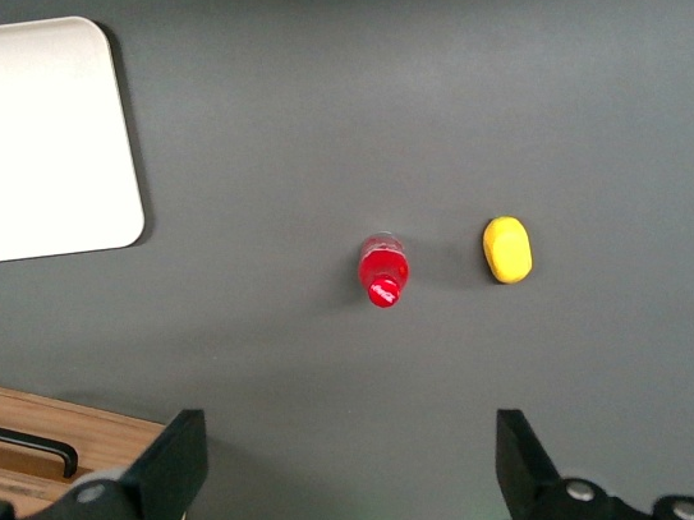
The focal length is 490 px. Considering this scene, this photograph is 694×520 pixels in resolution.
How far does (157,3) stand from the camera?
57.0 cm

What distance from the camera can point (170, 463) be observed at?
120 mm

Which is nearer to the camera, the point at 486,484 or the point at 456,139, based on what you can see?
the point at 456,139

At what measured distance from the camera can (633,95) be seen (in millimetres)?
565

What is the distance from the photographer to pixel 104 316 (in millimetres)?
649

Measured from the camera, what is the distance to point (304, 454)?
67.5cm

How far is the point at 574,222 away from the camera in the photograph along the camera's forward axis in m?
0.60

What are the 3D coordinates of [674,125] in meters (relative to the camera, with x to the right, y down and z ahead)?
(0.399, -0.164, 0.570)

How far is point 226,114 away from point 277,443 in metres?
0.43

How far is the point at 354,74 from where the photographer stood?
57.6 cm

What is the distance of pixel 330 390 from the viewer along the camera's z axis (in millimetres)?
656

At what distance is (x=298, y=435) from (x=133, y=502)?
0.59m

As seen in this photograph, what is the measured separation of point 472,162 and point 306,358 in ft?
1.07

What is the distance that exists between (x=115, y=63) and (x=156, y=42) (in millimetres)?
54

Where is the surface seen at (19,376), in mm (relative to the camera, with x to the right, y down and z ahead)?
(-428, 152, 670)

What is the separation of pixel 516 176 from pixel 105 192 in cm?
50.5

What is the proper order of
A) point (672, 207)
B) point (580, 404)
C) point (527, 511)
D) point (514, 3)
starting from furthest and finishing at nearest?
1. point (580, 404)
2. point (672, 207)
3. point (514, 3)
4. point (527, 511)

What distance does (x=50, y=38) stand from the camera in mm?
583

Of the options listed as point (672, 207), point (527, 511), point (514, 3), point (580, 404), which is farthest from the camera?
point (580, 404)

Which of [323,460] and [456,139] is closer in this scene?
[456,139]

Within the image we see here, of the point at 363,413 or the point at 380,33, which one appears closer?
the point at 380,33

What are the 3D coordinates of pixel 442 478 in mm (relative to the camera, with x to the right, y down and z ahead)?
(132, 301, 674)

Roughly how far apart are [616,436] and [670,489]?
0.389 feet
